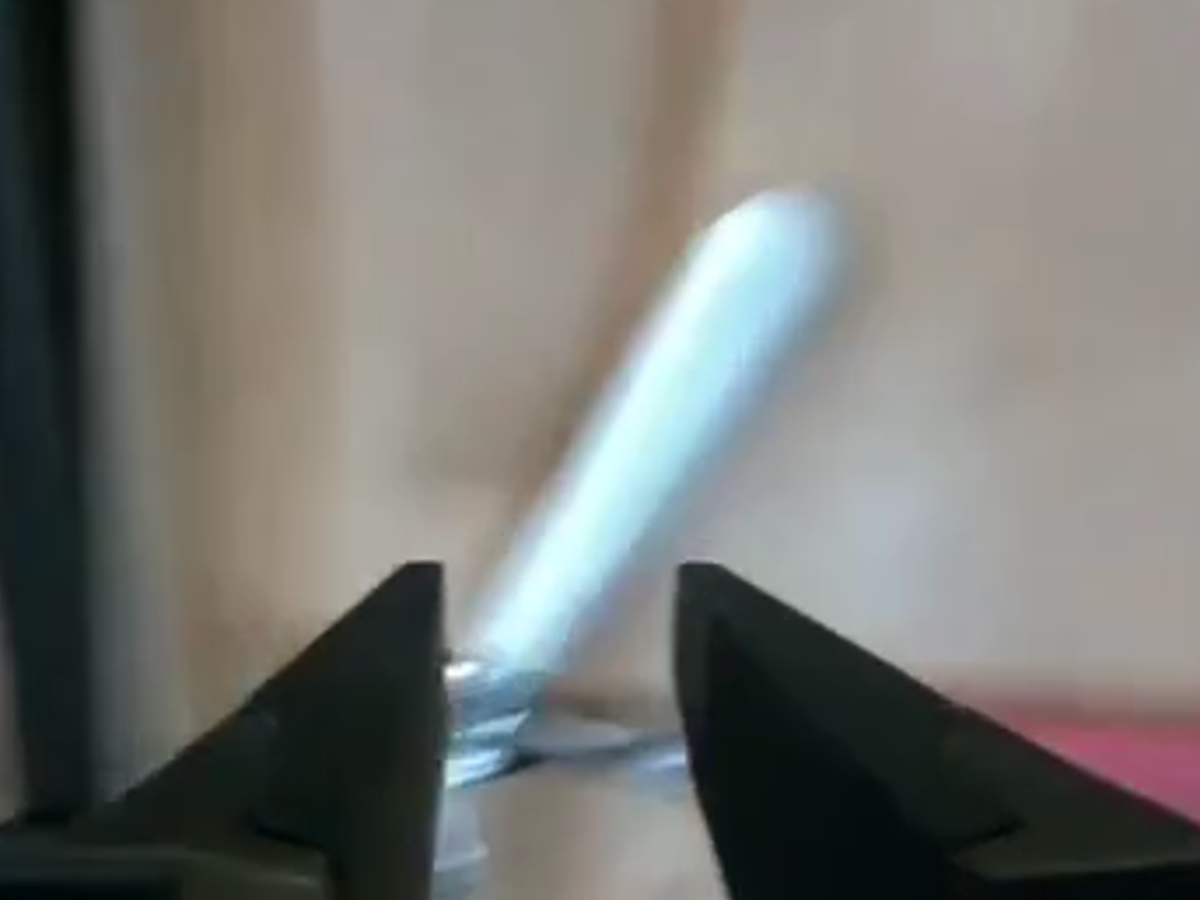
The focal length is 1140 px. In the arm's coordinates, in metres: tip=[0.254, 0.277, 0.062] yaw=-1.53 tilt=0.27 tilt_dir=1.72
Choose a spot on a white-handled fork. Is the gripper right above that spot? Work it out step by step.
White-handled fork: pixel (673, 393)
Spot straight below the gripper: (649, 409)
Gap right in the picture ~ 0.003 m
Gap up in the picture ~ 0.002 m
Picture right, in the arm's axes = (cos(yaw), sin(yaw)) = (cos(-1.53), sin(-1.53)) = (0.041, -0.999)
Picture up, in the arm's axes = (-sin(yaw), cos(yaw)) = (0.999, 0.041)
Move = gap right * picture right + gap up * picture up = 0.003 * (0.041, -0.999) + 0.002 * (0.999, 0.041) = (0.002, -0.003) m
Goal = tip + move = (0.254, 0.277) + (0.002, -0.003) = (0.256, 0.274) m
Distance to move = sqrt(0.002**2 + (-0.003)**2) = 0.004 m
Lined up (within 0.02 m)? 0.004 < 0.02, so yes
